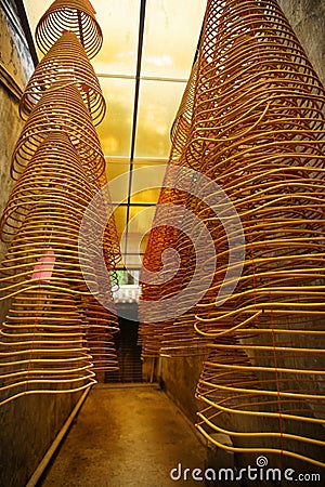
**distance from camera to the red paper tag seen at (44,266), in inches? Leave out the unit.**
76.2

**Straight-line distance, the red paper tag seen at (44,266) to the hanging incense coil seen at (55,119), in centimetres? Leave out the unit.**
85.7

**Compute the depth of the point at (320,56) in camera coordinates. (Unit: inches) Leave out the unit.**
92.1

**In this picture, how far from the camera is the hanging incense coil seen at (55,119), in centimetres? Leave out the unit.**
220.8

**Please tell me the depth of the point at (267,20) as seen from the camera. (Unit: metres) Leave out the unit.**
1.918

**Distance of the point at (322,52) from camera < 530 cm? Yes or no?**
yes

